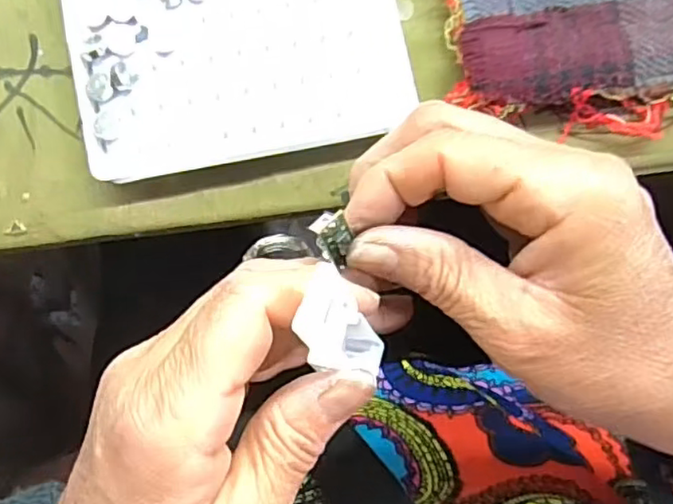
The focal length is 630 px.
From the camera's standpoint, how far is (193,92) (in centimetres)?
24.8

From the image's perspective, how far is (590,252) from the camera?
0.174 metres

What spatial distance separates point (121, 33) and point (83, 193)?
0.065 meters

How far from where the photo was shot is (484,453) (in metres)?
0.325

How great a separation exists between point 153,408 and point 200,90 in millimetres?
142

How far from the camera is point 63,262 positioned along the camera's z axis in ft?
3.195

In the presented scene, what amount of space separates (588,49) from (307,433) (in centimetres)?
18.7

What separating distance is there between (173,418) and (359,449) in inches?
7.45

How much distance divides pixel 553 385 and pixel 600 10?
162 mm

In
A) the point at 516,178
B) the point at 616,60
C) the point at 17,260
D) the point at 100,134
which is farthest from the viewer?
the point at 17,260

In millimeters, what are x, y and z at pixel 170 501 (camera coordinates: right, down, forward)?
(-40, 60, 151)

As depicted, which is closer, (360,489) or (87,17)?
(87,17)

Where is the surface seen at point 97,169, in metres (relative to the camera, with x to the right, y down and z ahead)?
(-0.092, -0.032, 0.235)

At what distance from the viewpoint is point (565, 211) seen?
0.173m

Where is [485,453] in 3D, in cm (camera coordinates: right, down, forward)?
(7.2, 9.9, 32.4)

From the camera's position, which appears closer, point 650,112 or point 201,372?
point 201,372

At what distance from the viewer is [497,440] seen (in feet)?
1.090

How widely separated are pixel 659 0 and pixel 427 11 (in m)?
0.092

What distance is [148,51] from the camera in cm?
24.3

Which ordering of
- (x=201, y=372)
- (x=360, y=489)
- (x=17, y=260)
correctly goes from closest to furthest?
(x=201, y=372) < (x=360, y=489) < (x=17, y=260)

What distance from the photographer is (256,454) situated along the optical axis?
17.1 cm

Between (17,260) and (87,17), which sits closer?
(87,17)

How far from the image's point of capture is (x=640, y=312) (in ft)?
0.583
